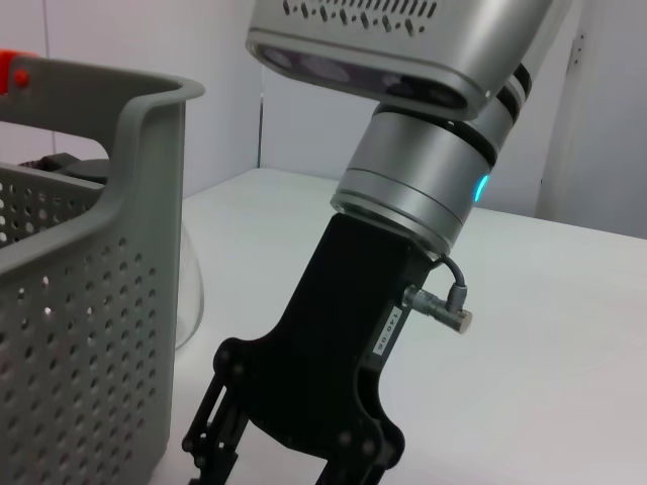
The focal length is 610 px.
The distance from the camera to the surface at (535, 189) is 0.782 m.
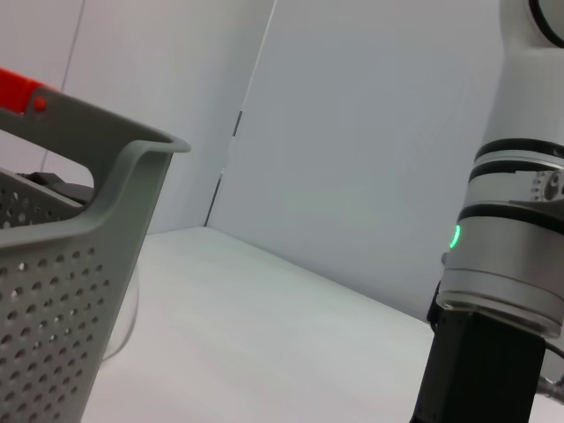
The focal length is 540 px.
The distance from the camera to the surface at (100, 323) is 0.271 m.
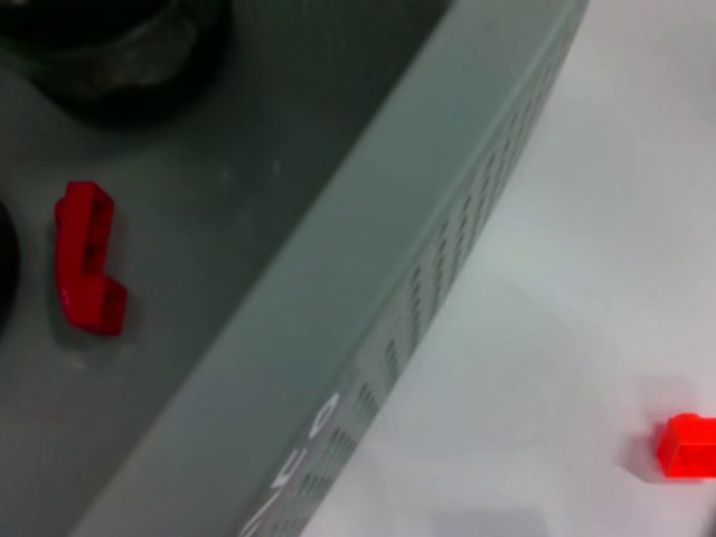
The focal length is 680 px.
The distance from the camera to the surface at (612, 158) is 0.226 m.
